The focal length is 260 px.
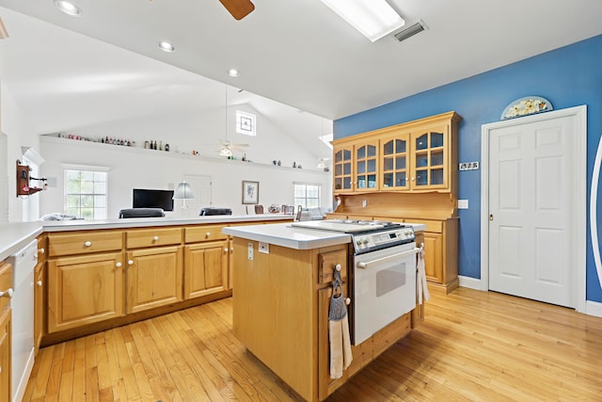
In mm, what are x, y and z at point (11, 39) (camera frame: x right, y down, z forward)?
(-2742, -1534, 2477)

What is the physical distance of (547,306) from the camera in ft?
8.74

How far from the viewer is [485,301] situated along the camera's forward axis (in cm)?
279

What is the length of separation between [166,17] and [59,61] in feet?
6.22

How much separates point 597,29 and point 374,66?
1979 mm

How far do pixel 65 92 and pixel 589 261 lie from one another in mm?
6882

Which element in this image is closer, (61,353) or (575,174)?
(61,353)

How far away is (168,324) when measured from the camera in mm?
2271

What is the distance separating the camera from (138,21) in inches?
90.6

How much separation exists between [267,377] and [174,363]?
645 millimetres

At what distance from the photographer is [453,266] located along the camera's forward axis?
3.26 m

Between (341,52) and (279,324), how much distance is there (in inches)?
106

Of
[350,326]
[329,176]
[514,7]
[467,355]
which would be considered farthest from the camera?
[329,176]

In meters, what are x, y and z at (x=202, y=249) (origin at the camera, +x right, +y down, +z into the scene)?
(-0.97, 0.48, 2.59)

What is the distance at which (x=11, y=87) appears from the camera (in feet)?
10.9

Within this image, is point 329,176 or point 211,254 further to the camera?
point 329,176

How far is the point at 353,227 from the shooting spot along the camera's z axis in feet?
5.45

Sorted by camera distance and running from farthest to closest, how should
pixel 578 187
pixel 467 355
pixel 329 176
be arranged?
pixel 329 176 → pixel 578 187 → pixel 467 355

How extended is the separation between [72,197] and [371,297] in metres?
7.02

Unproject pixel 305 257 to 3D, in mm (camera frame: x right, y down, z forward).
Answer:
(21, 274, 1267)

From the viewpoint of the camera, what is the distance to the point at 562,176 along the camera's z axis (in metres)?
2.64

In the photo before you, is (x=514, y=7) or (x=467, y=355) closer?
(x=467, y=355)

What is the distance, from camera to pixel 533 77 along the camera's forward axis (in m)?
2.83
